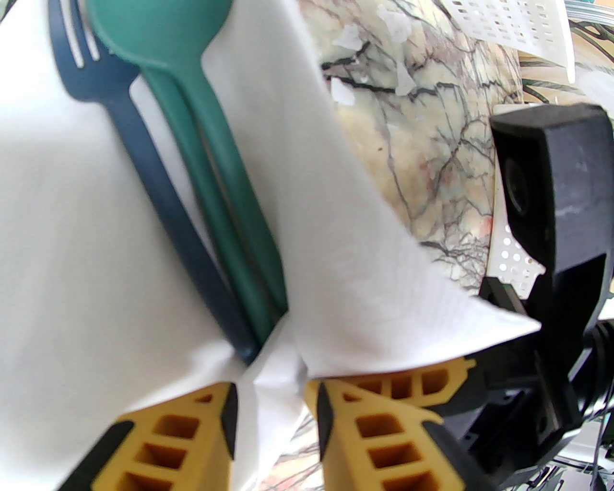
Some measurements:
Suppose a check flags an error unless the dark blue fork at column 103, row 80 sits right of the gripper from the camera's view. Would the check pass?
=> no
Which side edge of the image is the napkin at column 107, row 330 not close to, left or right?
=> right
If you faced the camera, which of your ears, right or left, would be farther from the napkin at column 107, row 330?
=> left
